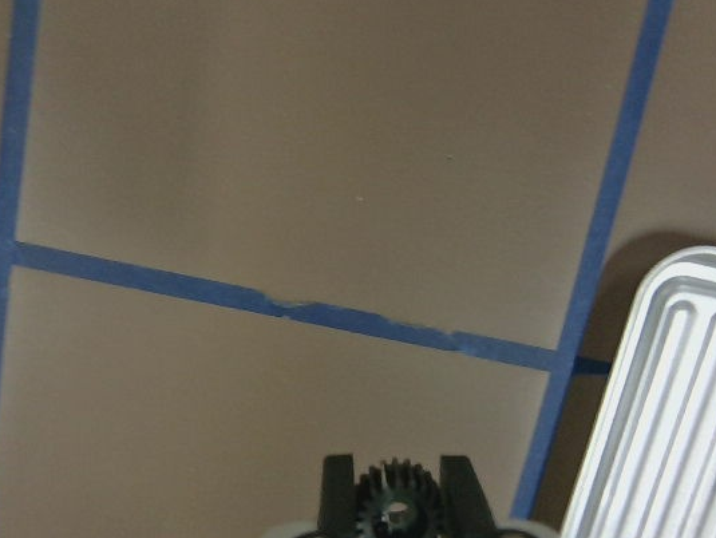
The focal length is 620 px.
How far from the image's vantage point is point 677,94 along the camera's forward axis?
254 millimetres

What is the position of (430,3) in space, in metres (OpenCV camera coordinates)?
(0.028, -0.103, 0.241)

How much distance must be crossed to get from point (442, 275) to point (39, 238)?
165 mm

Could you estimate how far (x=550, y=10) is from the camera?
0.802 feet

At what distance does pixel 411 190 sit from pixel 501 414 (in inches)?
4.24

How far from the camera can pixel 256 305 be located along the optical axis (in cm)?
26.0

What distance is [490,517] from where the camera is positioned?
0.393 feet

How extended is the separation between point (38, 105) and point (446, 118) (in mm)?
159

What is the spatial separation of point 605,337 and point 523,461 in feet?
0.22

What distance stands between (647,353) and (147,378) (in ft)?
0.71

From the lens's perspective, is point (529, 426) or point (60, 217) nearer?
point (60, 217)

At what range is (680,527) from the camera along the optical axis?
29.4 centimetres

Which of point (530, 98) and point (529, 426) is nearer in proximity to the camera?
point (530, 98)

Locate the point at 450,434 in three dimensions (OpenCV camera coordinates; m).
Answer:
(0.041, 0.074, 0.278)

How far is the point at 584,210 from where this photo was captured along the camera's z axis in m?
0.26

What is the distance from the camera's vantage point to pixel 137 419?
266 mm

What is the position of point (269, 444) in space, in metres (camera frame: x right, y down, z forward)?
(-0.039, 0.077, 0.273)

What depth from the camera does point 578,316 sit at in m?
0.27

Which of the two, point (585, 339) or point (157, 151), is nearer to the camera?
point (157, 151)

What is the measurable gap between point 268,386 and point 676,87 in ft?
0.69

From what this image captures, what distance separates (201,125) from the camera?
0.800 ft
